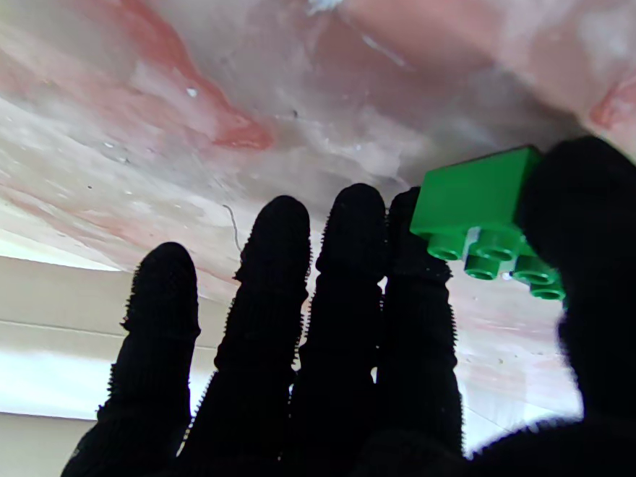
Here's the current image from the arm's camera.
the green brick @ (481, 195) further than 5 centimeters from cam yes
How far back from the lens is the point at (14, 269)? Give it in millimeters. 384 millimeters
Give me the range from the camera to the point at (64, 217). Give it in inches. 11.2 inches
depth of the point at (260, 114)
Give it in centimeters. 11.4 centimeters
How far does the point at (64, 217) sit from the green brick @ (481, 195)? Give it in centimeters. 29.0 centimeters
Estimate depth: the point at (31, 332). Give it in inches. 14.7 inches
